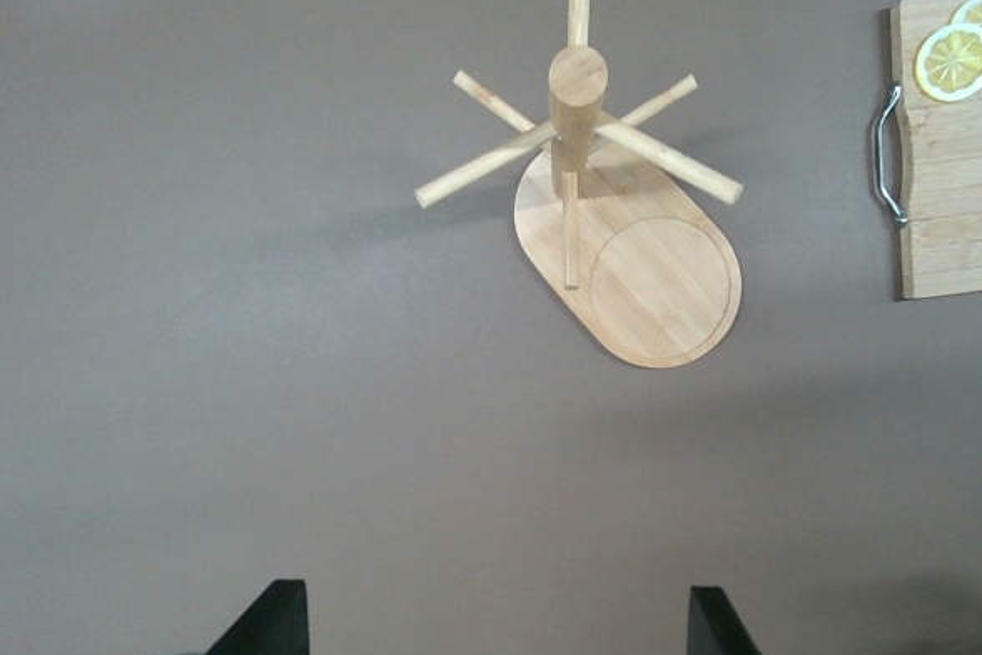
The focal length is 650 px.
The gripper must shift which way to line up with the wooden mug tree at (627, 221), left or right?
right
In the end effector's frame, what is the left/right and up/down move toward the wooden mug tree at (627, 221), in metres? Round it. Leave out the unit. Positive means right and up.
0.08, 0.16
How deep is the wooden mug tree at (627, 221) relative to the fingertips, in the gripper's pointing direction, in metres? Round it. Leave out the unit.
0.40
